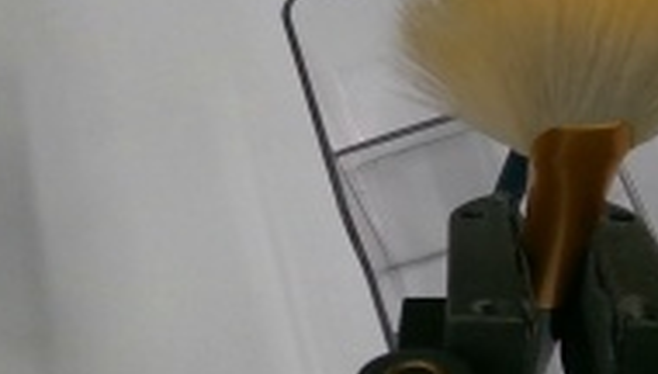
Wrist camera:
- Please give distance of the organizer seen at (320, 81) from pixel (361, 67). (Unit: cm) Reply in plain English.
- The 3D distance between the organizer seen at (320, 81) and pixel (361, 67) comes to 1.7 cm.
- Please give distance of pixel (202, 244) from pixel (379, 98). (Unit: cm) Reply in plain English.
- The 3D distance between pixel (202, 244) and pixel (379, 98) comes to 8.4 cm.
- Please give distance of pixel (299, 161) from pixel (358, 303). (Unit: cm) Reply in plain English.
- The 3D distance between pixel (299, 161) and pixel (358, 303) comes to 6.0 cm.
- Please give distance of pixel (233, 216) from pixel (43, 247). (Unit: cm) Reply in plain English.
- The 3D distance between pixel (233, 216) and pixel (43, 247) comes to 7.1 cm.
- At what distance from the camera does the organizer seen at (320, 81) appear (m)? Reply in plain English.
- Measured from the camera, the organizer seen at (320, 81) is 0.298 m away.
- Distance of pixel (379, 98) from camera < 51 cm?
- Yes
